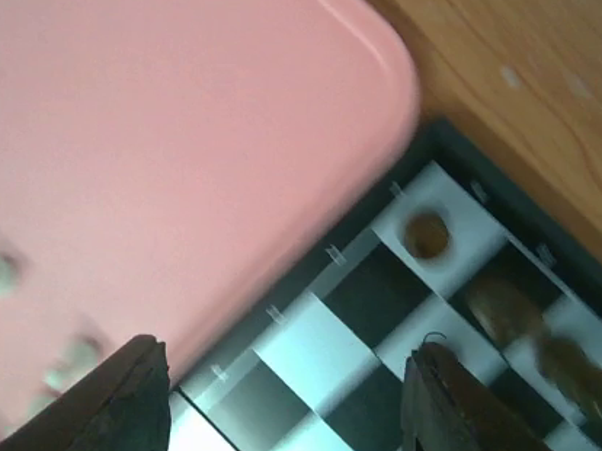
the pink plastic tray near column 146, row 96 less than 2 inches from the end effector fingertips
Yes or no? no
